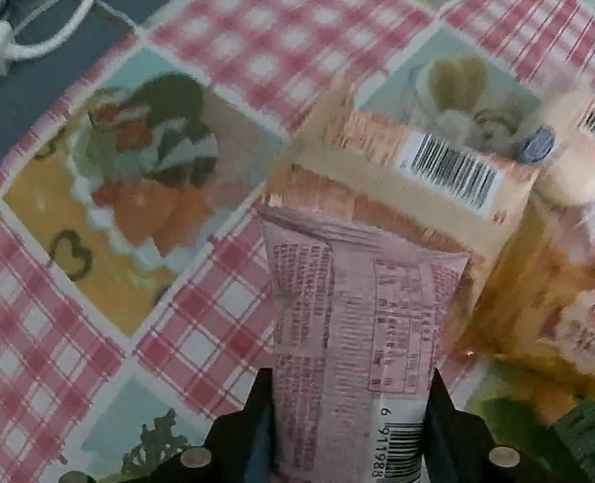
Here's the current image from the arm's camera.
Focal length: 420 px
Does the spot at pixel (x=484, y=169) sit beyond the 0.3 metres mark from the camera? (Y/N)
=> N
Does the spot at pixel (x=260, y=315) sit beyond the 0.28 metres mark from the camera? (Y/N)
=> N
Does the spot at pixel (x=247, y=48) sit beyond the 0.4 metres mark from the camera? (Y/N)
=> N
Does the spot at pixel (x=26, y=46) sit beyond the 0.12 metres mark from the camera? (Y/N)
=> Y
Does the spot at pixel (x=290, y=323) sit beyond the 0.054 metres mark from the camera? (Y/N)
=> Y
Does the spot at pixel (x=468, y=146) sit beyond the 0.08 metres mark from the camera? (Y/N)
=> Y
